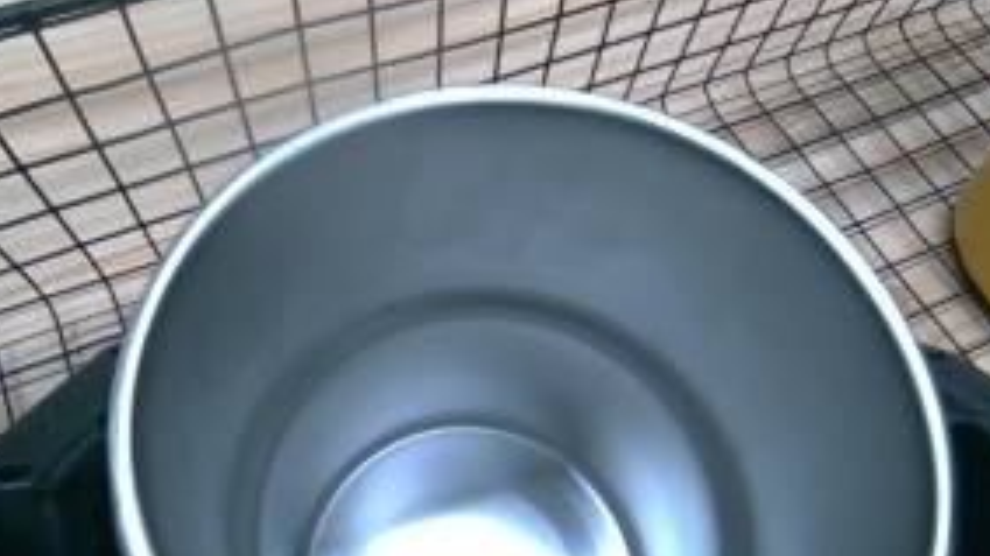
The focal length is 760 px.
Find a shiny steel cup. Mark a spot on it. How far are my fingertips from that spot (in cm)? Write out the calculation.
Where the fingertips would meet: pixel (502, 372), depth ≈ 11.4 cm
Shiny steel cup: pixel (533, 494), depth ≈ 13.4 cm
Forward = object depth - fingertip depth = 13.4 - 11.4 = 2.0 cm
Right of the fingertips ≈ 0.7 cm
Down from the fingertips ≈ 2.3 cm
Straight-line distance = sqrt(forward^2 + right^2 + down^2) = sqrt(2.0^2 + 0.7^2 + 2.3^2) = 3.1 cm
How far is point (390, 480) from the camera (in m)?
0.132
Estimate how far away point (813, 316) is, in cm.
7.9
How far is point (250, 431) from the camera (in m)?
0.090
